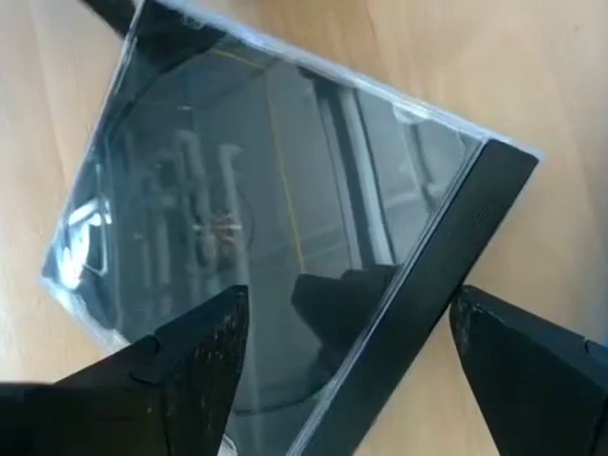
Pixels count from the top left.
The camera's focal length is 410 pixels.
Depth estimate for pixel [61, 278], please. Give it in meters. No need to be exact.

0.16 m

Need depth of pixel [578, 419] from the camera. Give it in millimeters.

59 mm

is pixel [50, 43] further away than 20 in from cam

No

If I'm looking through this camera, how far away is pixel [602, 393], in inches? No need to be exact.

2 in

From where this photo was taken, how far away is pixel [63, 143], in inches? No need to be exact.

7 in

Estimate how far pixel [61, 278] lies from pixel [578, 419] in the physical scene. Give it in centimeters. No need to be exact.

17 cm

